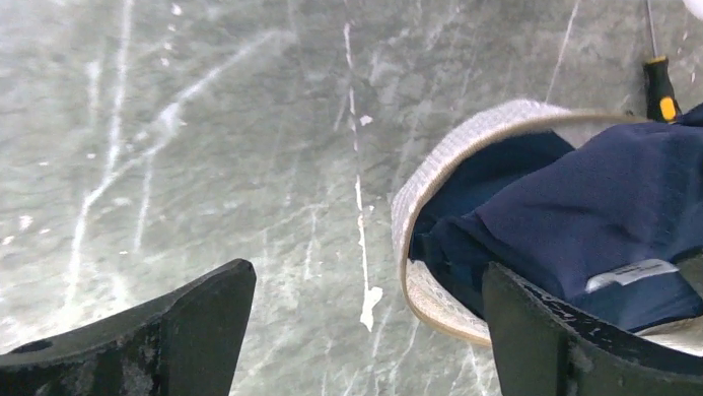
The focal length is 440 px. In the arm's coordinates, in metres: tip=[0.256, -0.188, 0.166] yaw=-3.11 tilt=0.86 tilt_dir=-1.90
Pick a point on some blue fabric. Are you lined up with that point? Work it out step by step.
Blue fabric: pixel (643, 196)
Where the gripper would land if lowered vertically: (286, 223)
Gap right in the image ≈ 0.095 m
Gap up in the image ≈ 0.026 m
Image right, in the arm's axes = (cos(yaw), sin(yaw)) = (cos(-3.11), sin(-3.11)) = (-1.000, -0.032)
Image up, in the arm's axes = (-sin(yaw), cos(yaw)) = (0.032, -1.000)
Move = gap right × image right + gap up × image up = 0.095 × (-1.000, -0.032) + 0.026 × (0.032, -1.000) = (-0.094, -0.029) m
New position = tip + move = (0.256, -0.188) + (-0.094, -0.029) = (0.162, -0.217) m
Distance to move = √((-0.094)² + (-0.029)²) = 0.098 m
Lined up (within 0.02 m)? 0.098 ≥ 0.02, so no
